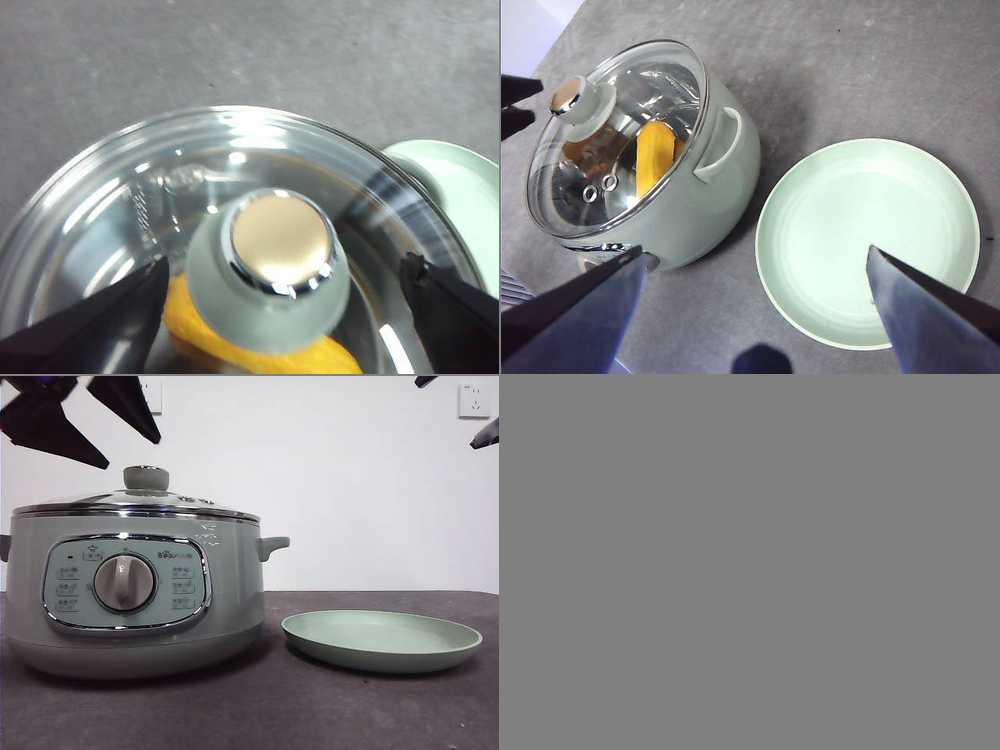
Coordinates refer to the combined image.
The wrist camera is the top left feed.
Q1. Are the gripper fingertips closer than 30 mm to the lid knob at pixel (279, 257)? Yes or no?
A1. Yes.

